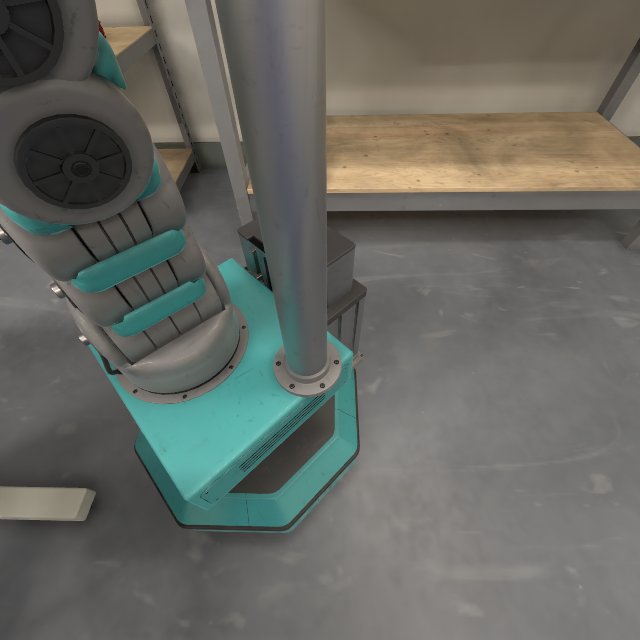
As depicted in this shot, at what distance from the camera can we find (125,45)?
1.017 m

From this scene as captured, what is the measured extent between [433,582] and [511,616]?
139mm

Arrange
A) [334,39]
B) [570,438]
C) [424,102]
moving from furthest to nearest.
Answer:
[424,102], [334,39], [570,438]

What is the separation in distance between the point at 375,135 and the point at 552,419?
1.081 meters

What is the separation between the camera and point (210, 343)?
1.268ft

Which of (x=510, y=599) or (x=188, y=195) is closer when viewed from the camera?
(x=510, y=599)

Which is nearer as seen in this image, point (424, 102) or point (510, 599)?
point (510, 599)

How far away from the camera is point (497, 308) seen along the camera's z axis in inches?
40.29

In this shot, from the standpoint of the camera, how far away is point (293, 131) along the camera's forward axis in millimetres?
178

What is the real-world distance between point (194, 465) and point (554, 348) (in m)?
0.989

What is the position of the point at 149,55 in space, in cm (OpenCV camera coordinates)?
(-64.6, -100.3, 124.3)

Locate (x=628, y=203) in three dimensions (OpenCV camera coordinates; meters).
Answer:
(0.974, -0.368, 1.036)

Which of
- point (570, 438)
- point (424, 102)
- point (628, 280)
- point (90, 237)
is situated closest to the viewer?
point (90, 237)

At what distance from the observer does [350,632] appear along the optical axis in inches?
23.06

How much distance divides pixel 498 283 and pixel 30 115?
1.182 m

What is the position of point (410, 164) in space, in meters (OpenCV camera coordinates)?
(0.300, -0.515, 1.085)

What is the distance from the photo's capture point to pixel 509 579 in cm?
62.5

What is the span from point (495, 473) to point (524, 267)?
0.725 metres

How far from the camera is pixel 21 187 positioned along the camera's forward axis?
0.587 ft

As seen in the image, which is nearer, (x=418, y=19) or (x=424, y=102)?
(x=418, y=19)

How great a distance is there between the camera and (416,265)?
114.7 centimetres

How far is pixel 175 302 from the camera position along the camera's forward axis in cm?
33.9

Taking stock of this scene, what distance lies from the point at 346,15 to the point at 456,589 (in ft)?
5.450
